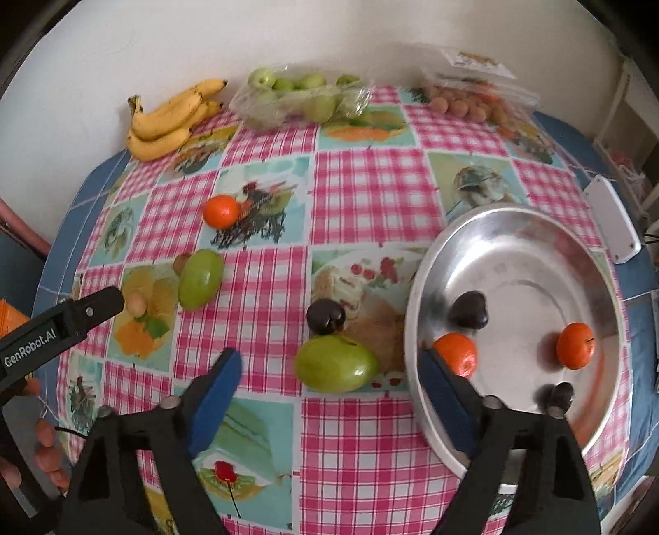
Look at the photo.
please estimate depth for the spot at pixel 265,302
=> 20.3 cm
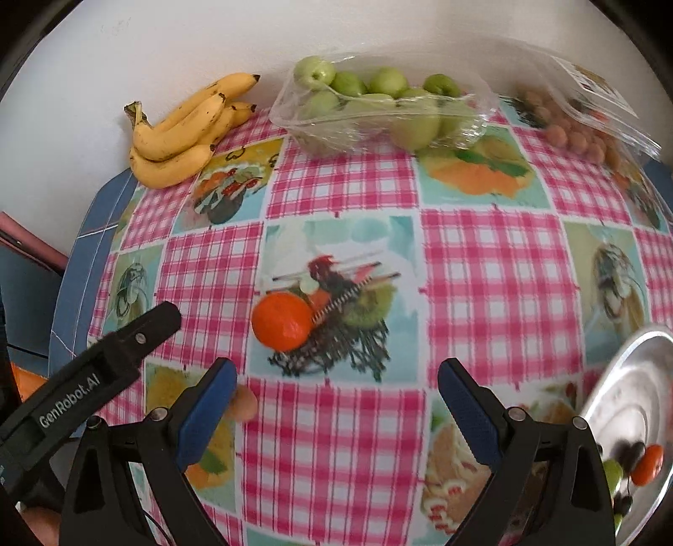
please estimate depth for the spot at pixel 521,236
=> 15.1 cm
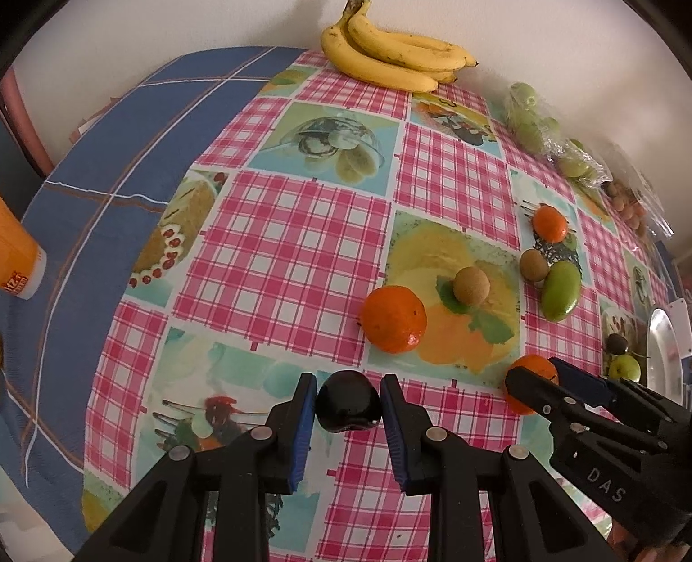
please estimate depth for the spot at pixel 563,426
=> 8.2 cm
